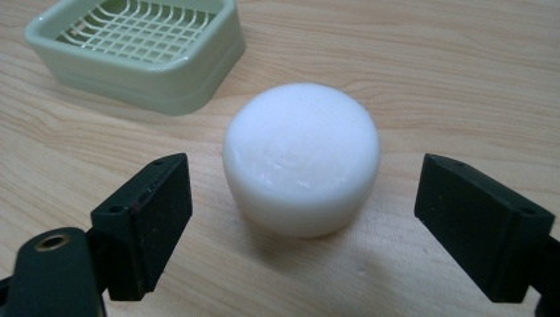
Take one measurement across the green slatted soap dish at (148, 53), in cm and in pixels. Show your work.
Real span ≈ 12.2 cm
Edge pixels: (40, 57), (238, 57)
Apparent span = 238 - 40 = 198 px
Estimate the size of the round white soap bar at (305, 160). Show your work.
Real span ≈ 6.0 cm
Edge pixels: (223, 160), (378, 160)
Apparent span = 378 - 223 = 155 px
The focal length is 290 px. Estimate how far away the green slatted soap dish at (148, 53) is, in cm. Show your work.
Distance = focal length · real span / apparent span = 290 · 12.2 / 198 = 17.9 cm
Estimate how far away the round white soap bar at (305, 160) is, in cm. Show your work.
Distance = focal length · real span / apparent span = 290 · 6.0 / 155 = 11.2 cm
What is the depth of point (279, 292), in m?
0.117
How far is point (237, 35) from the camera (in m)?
0.188
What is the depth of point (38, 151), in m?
0.165
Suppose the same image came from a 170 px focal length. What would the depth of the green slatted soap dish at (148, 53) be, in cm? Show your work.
Distance = focal length · real span / apparent span = 170 · 12.2 / 198 = 10.5 cm
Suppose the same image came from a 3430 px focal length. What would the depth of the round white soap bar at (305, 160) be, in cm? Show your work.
Distance = focal length · real span / apparent span = 3430 · 6.0 / 155 = 132.8 cm
